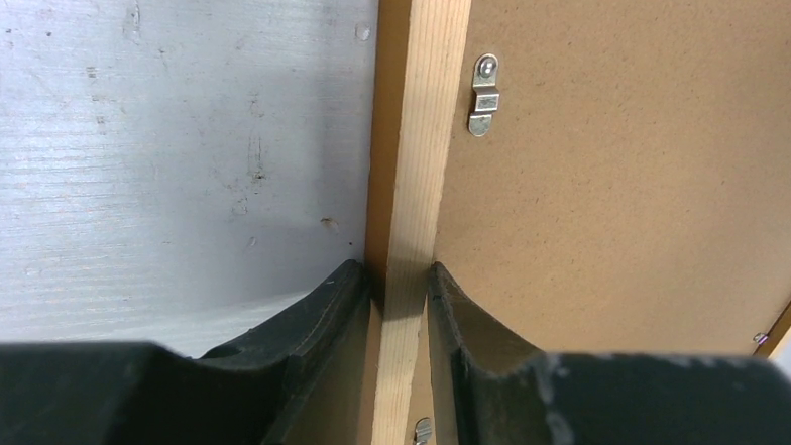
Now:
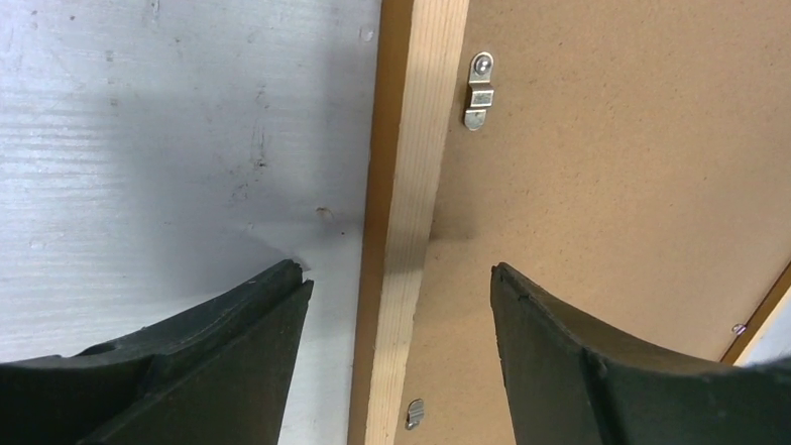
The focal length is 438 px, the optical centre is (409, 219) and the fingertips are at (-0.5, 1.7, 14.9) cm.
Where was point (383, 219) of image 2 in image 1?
[385, 231]
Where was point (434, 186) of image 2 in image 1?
[437, 196]
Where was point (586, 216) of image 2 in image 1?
[599, 224]
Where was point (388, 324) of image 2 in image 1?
[392, 342]
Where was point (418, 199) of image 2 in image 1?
[421, 209]
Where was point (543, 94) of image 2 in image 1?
[552, 97]
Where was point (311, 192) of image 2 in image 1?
[313, 202]
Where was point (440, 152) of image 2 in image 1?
[443, 161]
